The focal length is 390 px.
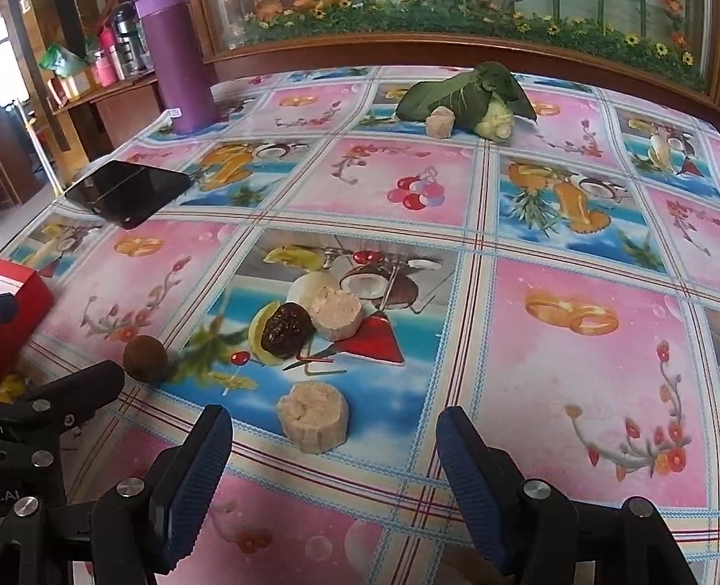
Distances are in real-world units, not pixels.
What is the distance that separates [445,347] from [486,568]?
0.320 ft

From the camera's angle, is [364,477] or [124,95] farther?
[124,95]

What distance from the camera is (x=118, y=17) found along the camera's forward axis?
116.2 cm

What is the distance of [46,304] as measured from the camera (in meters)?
0.21

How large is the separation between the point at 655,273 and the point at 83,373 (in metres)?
0.31

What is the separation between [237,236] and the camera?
0.24 m

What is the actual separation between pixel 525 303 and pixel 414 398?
80 mm

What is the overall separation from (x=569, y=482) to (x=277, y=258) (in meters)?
0.19

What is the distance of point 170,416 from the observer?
0.505ft

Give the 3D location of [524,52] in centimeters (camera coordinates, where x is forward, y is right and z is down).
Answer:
(87.8, 48.6, -69.5)

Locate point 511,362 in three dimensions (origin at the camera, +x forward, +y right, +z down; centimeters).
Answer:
(16.2, 6.8, 3.1)

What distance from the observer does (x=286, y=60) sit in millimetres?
1129

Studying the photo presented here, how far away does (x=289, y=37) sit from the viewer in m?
1.11

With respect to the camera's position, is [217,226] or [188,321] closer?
[188,321]

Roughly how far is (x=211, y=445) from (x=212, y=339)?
100 millimetres

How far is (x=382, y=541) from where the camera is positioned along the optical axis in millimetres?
114

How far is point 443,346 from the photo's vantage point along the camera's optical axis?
0.17 metres

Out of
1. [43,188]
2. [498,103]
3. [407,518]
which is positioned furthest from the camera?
[43,188]

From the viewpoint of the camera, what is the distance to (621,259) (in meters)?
0.20

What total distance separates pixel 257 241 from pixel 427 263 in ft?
0.35

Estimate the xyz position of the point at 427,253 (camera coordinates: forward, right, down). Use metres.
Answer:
(0.216, 0.038, -0.022)

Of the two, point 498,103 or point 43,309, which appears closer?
point 43,309

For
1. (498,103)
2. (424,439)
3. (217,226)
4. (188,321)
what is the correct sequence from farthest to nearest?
1. (498,103)
2. (217,226)
3. (188,321)
4. (424,439)
